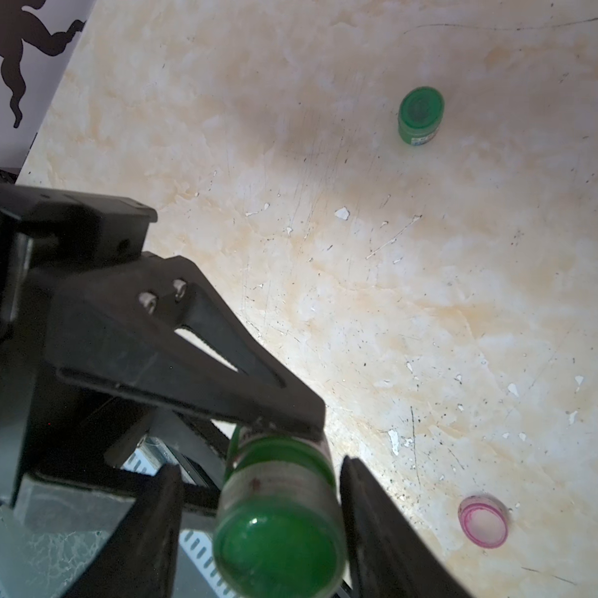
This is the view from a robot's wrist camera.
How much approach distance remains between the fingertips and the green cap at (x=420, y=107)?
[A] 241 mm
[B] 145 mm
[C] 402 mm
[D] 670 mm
A
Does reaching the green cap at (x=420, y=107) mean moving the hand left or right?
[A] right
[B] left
A
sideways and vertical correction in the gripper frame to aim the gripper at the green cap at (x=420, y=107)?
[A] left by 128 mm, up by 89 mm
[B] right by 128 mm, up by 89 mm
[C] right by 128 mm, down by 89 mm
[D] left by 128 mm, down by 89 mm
B
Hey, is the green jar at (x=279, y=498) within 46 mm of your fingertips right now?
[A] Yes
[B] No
A
